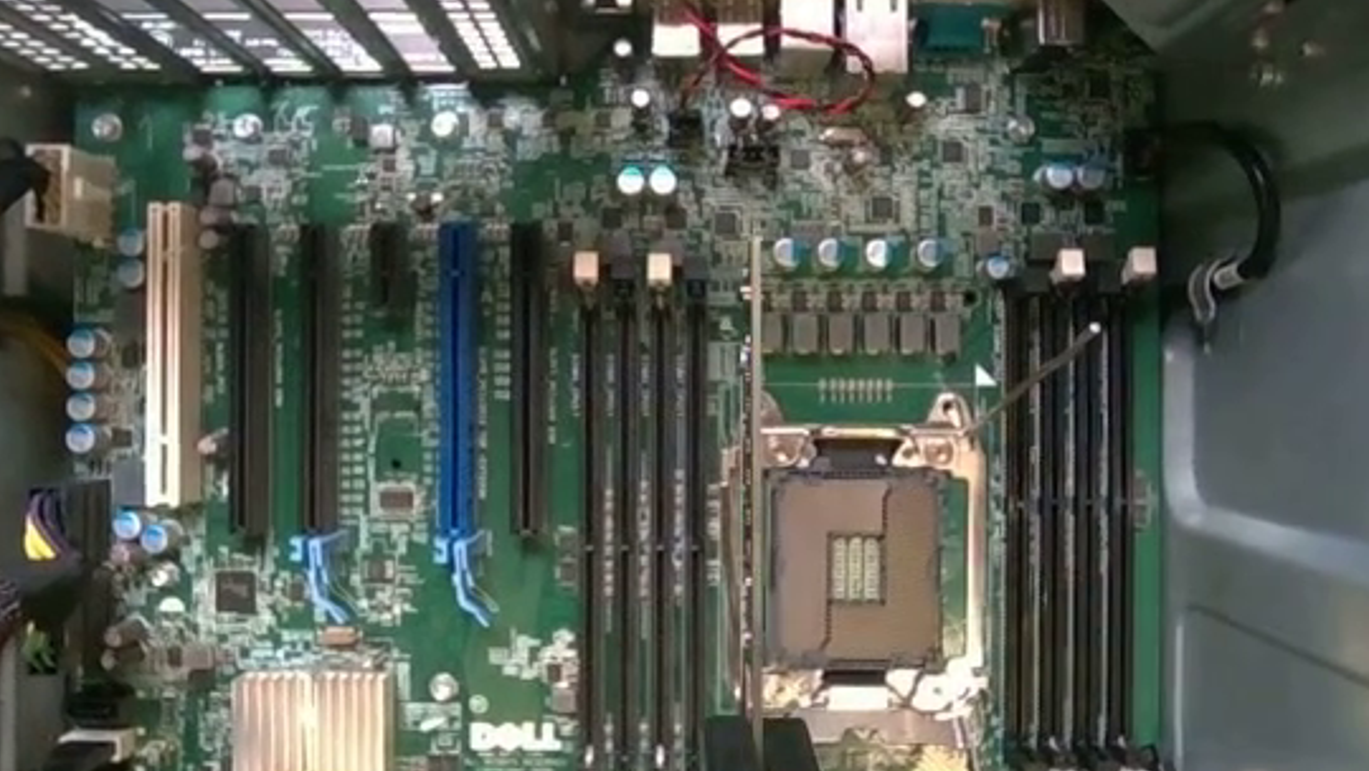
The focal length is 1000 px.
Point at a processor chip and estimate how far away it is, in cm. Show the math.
Location: (858, 538)
Edge pixels: (855, 475), (855, 668)
Size in the image = 668 - 475 = 193 px
Actual size ~ 5.7 cm
Depth = focal length * actual size / size in the image = 1000 * 5.7 / 193 = 29.5 cm
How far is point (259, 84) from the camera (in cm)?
29.6
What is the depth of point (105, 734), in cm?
29.1
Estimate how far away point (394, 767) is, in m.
0.29
